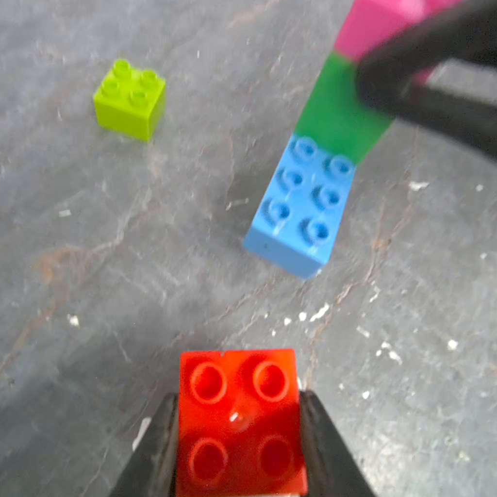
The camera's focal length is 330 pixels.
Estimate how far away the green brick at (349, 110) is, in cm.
12.3
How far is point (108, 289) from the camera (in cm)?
15.5
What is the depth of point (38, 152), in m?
0.178
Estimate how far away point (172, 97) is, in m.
0.218
